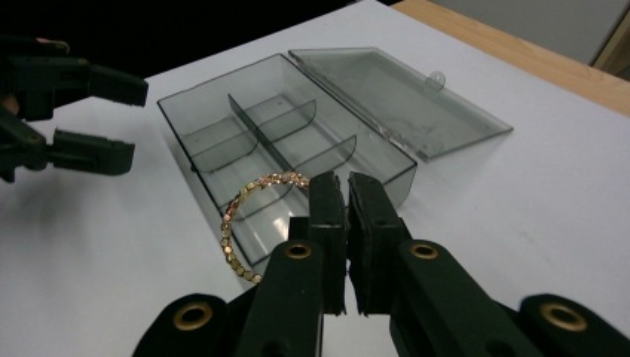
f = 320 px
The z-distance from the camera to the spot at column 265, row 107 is 32.5cm.
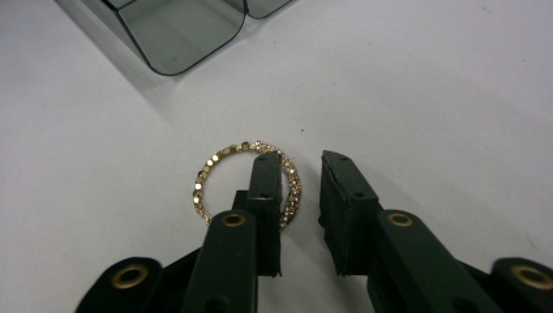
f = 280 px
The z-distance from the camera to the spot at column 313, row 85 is 14.0cm.
